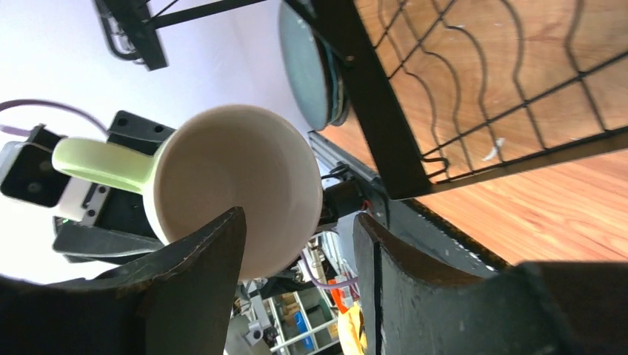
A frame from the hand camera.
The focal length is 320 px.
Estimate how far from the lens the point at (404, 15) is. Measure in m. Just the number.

0.317

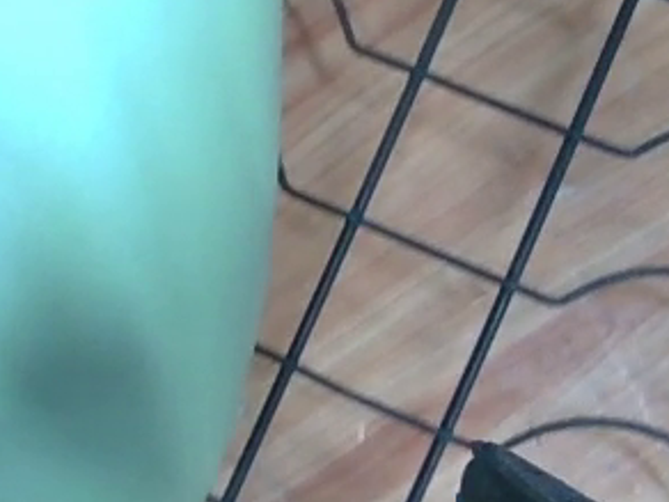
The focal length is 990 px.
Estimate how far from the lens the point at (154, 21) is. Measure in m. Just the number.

0.146

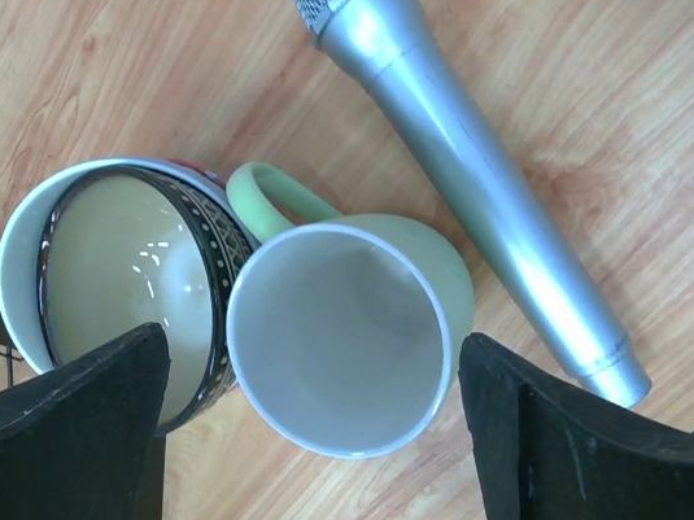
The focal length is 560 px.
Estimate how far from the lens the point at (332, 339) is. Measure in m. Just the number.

0.248

